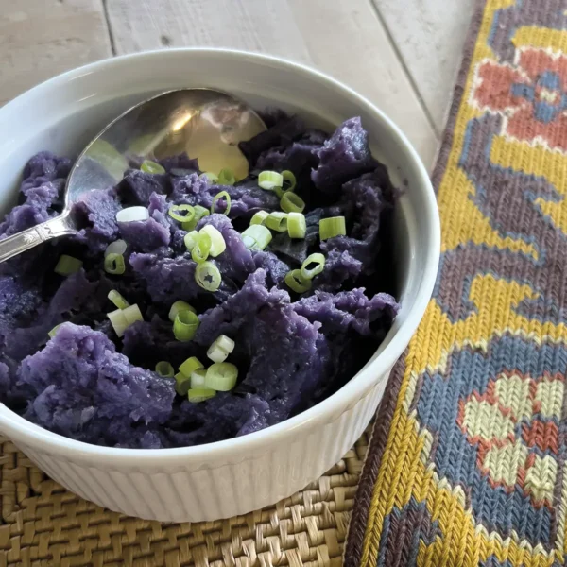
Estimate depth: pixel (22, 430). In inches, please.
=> Roughly 13.2 inches.
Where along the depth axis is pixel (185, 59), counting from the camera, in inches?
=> Pixel (185, 59) sits about 17.4 inches away.
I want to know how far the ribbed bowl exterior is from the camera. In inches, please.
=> Close to 13.8 inches.
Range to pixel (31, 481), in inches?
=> Approximately 15.6 inches.
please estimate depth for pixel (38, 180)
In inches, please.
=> Somewhere near 16.4 inches.
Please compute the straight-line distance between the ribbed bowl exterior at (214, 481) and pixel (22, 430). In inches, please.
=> It comes to 2.8 inches.
